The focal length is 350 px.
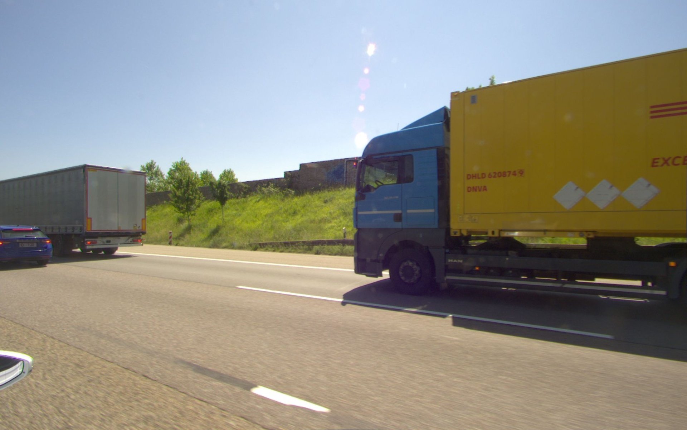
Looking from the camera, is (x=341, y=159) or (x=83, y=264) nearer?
(x=83, y=264)

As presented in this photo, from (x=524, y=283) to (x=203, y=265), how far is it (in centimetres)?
1092

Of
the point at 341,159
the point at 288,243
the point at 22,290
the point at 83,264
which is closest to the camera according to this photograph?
the point at 22,290

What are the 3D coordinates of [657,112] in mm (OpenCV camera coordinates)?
(4732, -1576, 5304)

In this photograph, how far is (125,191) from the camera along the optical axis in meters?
16.2

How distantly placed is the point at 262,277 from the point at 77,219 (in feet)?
36.1

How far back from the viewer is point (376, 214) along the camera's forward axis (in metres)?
7.78

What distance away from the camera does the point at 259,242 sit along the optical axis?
21346 millimetres

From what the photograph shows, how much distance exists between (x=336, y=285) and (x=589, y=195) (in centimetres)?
555

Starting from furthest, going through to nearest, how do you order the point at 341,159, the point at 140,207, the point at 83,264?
1. the point at 341,159
2. the point at 140,207
3. the point at 83,264

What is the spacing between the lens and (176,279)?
9716 millimetres

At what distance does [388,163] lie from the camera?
27.8 ft

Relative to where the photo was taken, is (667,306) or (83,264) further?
(83,264)

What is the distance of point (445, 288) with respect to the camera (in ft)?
27.7

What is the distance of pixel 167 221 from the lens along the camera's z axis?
38.8 metres

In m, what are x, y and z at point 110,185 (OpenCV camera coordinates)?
(-10.41, -1.54, 15.67)

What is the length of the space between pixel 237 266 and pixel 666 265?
11.4 m

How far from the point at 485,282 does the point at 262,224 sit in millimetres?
22644

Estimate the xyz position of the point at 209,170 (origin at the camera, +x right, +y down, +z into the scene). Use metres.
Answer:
(-29.13, -10.56, 75.94)

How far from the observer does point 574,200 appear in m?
6.05

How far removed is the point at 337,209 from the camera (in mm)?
24701

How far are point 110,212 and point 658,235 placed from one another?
728 inches
